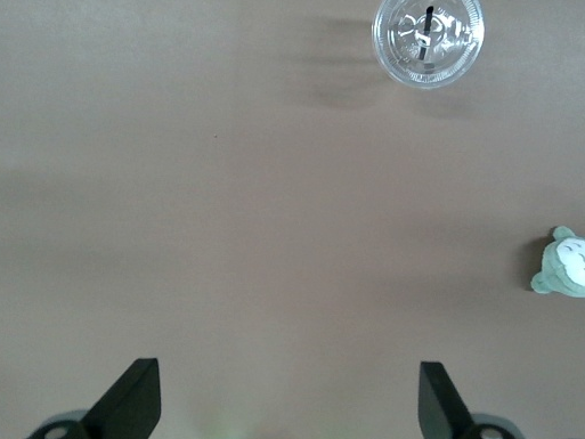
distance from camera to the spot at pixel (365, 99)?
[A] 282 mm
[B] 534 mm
B
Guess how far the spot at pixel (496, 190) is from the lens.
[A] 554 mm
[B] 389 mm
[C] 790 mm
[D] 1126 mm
A
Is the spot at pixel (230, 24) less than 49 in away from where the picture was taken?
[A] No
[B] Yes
B
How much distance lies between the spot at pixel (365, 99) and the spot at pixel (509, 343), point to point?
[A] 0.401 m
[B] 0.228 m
A
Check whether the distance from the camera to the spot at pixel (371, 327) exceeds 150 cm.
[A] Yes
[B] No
B
